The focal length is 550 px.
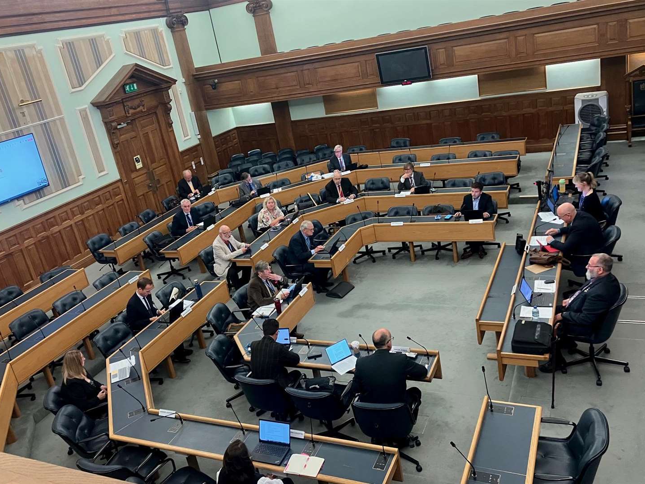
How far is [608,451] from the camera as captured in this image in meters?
4.58

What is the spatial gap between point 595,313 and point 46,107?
34.0 feet

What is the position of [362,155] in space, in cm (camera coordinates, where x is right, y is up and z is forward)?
(96, 209, 1340)

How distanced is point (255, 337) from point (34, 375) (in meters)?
3.32

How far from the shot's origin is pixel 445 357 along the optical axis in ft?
20.6

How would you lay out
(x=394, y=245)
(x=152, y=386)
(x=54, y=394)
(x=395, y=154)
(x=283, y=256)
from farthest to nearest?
1. (x=395, y=154)
2. (x=394, y=245)
3. (x=283, y=256)
4. (x=152, y=386)
5. (x=54, y=394)

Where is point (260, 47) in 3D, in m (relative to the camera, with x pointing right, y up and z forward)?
(-1.76, 5.52, 15.72)

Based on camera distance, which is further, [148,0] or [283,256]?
[148,0]

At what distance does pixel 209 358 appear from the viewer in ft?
21.3

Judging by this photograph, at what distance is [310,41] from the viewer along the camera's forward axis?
603 inches

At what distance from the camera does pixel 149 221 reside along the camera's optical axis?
1147cm

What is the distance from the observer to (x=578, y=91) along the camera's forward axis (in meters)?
12.8

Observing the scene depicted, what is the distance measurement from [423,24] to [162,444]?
495 inches

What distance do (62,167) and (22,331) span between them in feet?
15.0

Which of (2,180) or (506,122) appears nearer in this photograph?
(2,180)

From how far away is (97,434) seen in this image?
5394mm

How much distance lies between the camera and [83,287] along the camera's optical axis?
30.4 feet

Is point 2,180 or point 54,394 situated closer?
point 54,394

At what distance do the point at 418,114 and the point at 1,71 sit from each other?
9.60 m

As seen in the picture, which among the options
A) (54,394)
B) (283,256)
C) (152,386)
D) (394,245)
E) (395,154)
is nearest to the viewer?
(54,394)

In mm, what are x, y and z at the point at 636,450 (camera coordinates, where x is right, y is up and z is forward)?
(2566, -1699, 4546)

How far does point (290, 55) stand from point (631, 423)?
11831mm

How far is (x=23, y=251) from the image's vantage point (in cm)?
1024
